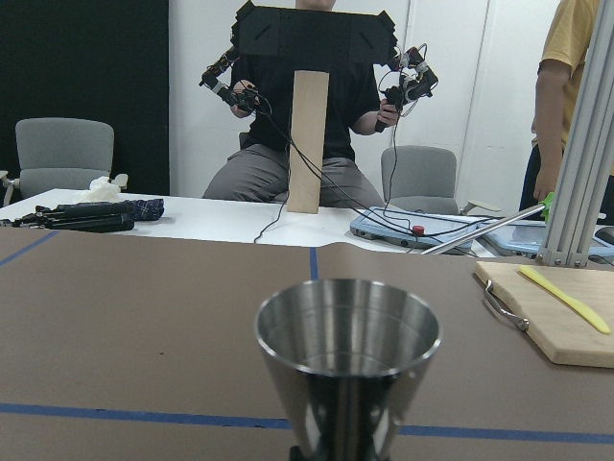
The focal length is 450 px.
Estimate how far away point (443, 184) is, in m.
2.266
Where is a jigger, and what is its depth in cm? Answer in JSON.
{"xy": [322, 328], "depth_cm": 22.6}
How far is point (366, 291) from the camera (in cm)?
22.5
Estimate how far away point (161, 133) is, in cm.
235.7
